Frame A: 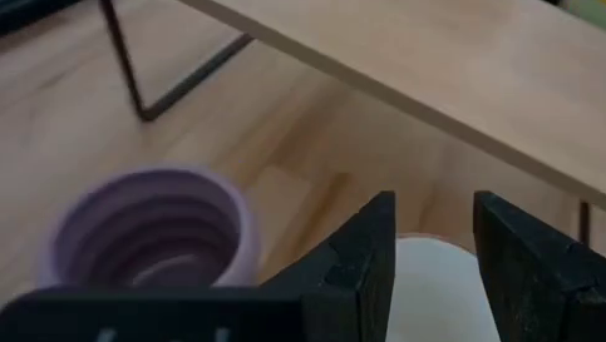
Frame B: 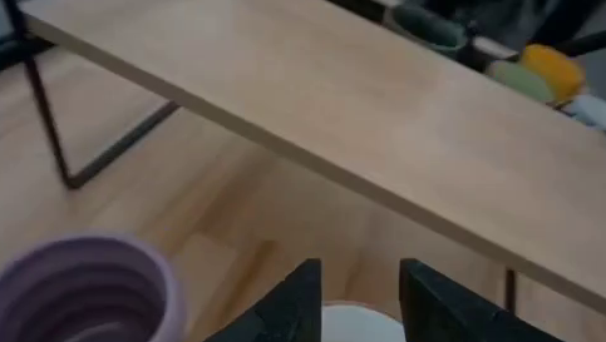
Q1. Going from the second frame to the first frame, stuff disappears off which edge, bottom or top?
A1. Top.

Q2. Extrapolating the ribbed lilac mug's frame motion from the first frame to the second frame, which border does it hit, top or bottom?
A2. Bottom.

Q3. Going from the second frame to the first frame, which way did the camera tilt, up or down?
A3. Down.

